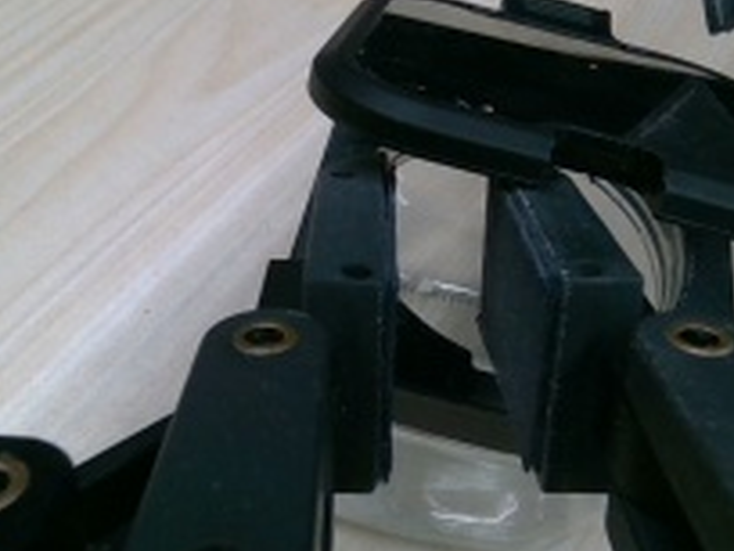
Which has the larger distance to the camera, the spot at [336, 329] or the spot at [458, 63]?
The spot at [458, 63]
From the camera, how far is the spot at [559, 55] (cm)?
Approximately 13.3 centimeters
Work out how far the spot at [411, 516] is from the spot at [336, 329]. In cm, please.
Approximately 11.5 centimeters
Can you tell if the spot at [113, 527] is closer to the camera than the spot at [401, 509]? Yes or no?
Yes
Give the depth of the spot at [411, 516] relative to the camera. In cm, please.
Approximately 18.6 centimeters
